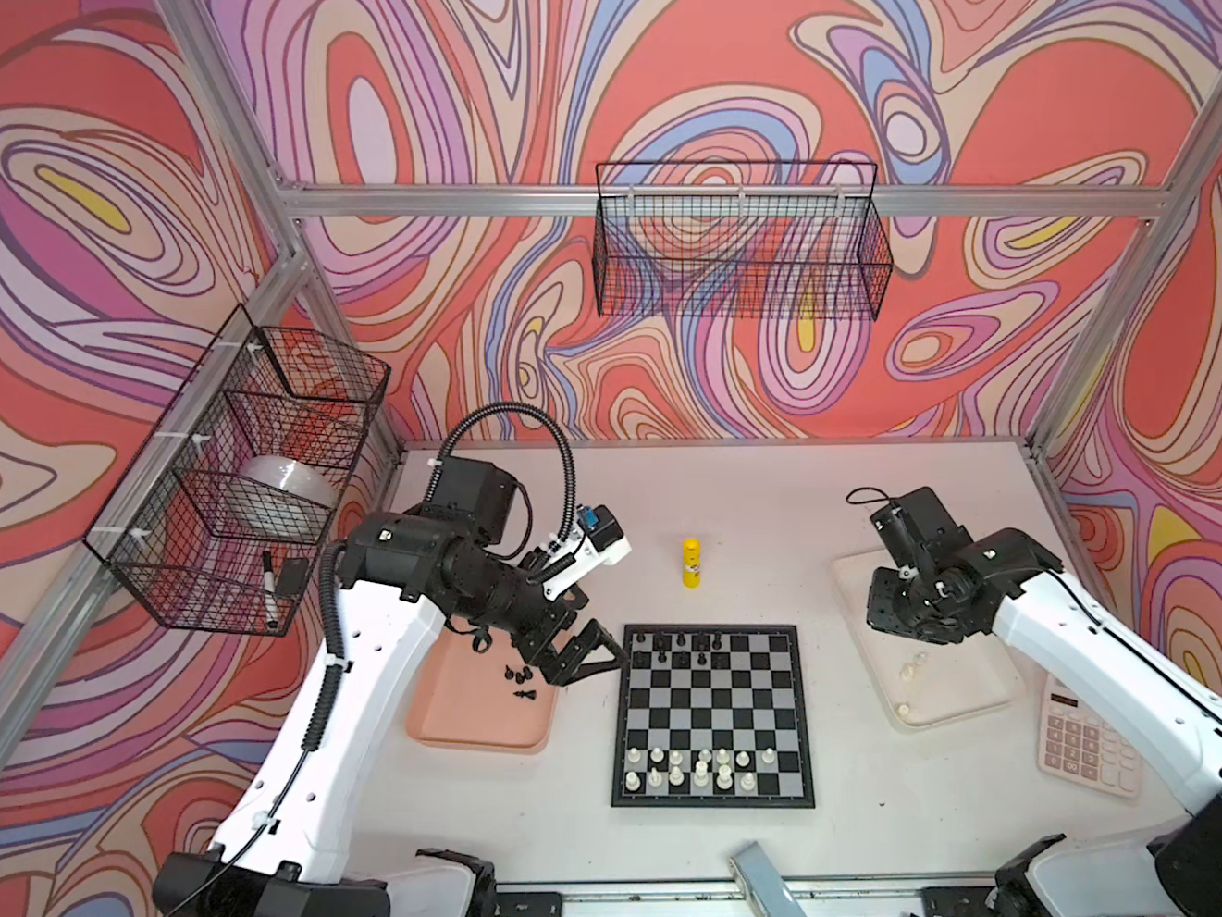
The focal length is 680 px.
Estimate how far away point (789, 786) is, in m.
0.83
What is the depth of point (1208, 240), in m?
0.88
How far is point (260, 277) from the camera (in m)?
0.90
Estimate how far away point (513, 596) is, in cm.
58.8
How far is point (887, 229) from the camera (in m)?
0.99
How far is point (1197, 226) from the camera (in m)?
0.91
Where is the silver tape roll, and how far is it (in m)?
(290, 477), 0.749 m
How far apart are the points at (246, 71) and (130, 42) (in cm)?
12.5
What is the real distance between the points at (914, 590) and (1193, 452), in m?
0.53
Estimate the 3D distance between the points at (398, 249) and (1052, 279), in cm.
99.0
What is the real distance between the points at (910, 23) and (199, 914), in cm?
105.0
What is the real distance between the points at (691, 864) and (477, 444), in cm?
82.1
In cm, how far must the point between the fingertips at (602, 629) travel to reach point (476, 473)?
22.4
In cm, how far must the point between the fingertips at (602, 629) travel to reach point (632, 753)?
23.4
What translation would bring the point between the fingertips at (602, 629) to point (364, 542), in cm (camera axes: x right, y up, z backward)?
-14.3, 10.0, 21.7
